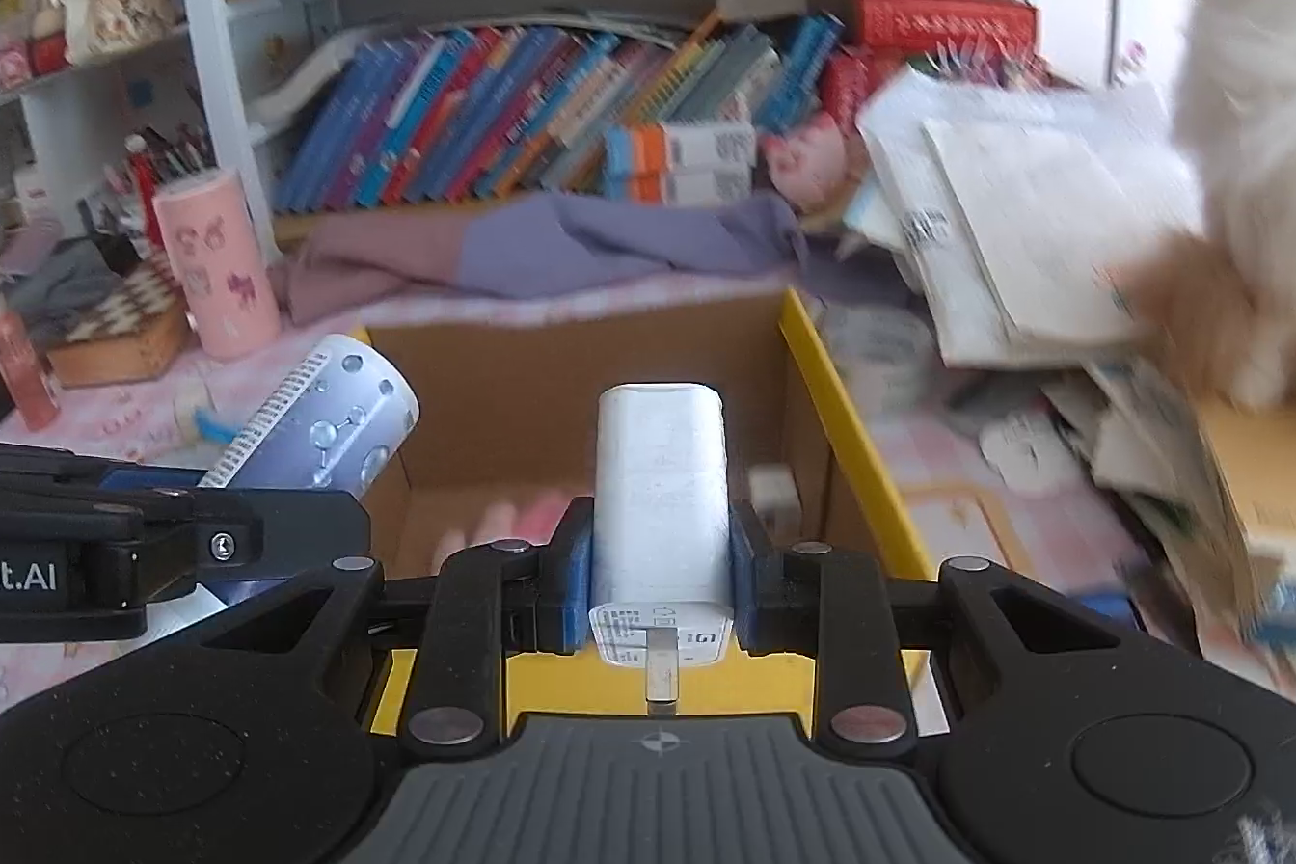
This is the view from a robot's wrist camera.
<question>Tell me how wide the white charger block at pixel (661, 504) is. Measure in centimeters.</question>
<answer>2.2 centimeters</answer>
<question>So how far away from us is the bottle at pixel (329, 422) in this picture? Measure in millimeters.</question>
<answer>150 millimeters</answer>
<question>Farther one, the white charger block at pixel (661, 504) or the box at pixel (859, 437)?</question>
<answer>the box</answer>
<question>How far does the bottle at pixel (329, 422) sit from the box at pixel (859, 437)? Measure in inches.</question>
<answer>7.6 inches</answer>
